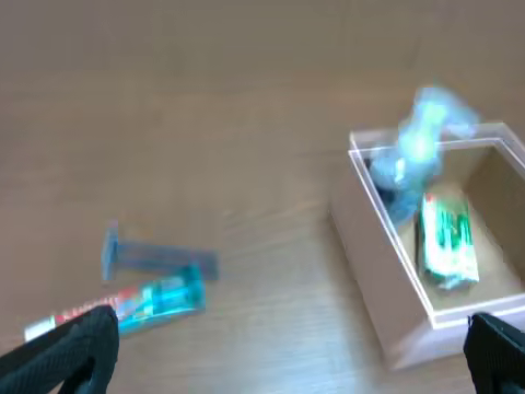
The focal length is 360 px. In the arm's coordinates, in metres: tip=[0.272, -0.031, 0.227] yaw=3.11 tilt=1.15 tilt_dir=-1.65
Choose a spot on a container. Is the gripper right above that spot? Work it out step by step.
Container: at (373, 263)
Where the gripper would land: below the picture
Offset right in the picture ~ 0.094 m
Offset up in the picture ~ 0.128 m
Picture right, in the arm's axes = (cos(yaw), sin(yaw)) = (cos(3.11), sin(3.11)) = (-1.000, 0.032)
Picture up, in the arm's axes = (-sin(yaw), cos(yaw)) = (-0.032, -1.000)
Move = offset right * picture right + offset up * picture up = 0.094 * (-1.000, 0.032) + 0.128 * (-0.032, -1.000) = (-0.098, -0.125) m
Goal = tip + move = (0.272, -0.031) + (-0.098, -0.125) = (0.174, -0.156) m
Length of the move = sqrt((-0.098)**2 + (-0.125)**2) = 0.159 m
Lined up (within 0.02 m)? 0.159 >= 0.02, so no
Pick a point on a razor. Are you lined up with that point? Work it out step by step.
Razor: at (151, 259)
Where the gripper would land: below the picture
Offset right in the picture ~ -0.120 m
Offset up in the picture ~ 0.146 m
Picture right, in the arm's axes = (cos(yaw), sin(yaw)) = (cos(3.11), sin(3.11)) = (-1.000, 0.032)
Picture up, in the arm's axes = (-sin(yaw), cos(yaw)) = (-0.032, -1.000)
Move = offset right * picture right + offset up * picture up = -0.120 * (-1.000, 0.032) + 0.146 * (-0.032, -1.000) = (0.115, -0.150) m
Goal = tip + move = (0.272, -0.031) + (0.115, -0.150) = (0.387, -0.181) m
Length of the move = sqrt(0.115**2 + (-0.150)**2) = 0.189 m
Lined up (within 0.02 m)? 0.189 >= 0.02, so no
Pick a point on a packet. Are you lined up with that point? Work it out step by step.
Packet: at (446, 238)
Where the gripper would land: below the picture
Offset right in the picture ~ 0.188 m
Offset up in the picture ~ 0.177 m
Picture right, in the arm's axes = (cos(yaw), sin(yaw)) = (cos(3.11), sin(3.11)) = (-1.000, 0.032)
Picture up, in the arm's axes = (-sin(yaw), cos(yaw)) = (-0.032, -1.000)
Move = offset right * picture right + offset up * picture up = 0.188 * (-1.000, 0.032) + 0.177 * (-0.032, -1.000) = (-0.194, -0.171) m
Goal = tip + move = (0.272, -0.031) + (-0.194, -0.171) = (0.078, -0.202) m
Length of the move = sqrt((-0.194)**2 + (-0.171)**2) = 0.259 m
Lined up (within 0.02 m)? 0.259 >= 0.02, so no
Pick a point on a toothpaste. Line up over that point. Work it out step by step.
Toothpaste: at (156, 304)
Where the gripper would land: below the picture
Offset right in the picture ~ -0.102 m
Offset up in the picture ~ 0.099 m
Picture right, in the arm's axes = (cos(yaw), sin(yaw)) = (cos(3.11), sin(3.11)) = (-1.000, 0.032)
Picture up, in the arm's axes = (-sin(yaw), cos(yaw)) = (-0.032, -1.000)
Move = offset right * picture right + offset up * picture up = -0.102 * (-1.000, 0.032) + 0.099 * (-0.032, -1.000) = (0.099, -0.102) m
Goal = tip + move = (0.272, -0.031) + (0.099, -0.102) = (0.371, -0.133) m
Length of the move = sqrt(0.099**2 + (-0.102)**2) = 0.142 m
Lined up before the move (within 0.02 m)? 0.142 >= 0.02, so no
